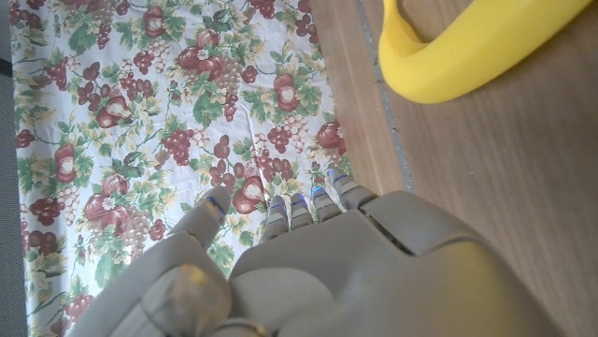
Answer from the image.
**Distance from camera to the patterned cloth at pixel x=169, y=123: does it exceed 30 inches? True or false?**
False.

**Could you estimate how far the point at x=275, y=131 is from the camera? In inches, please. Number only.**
20.4

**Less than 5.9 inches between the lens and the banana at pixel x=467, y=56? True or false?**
True.

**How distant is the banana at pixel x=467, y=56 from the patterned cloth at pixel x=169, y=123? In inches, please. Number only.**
23.3

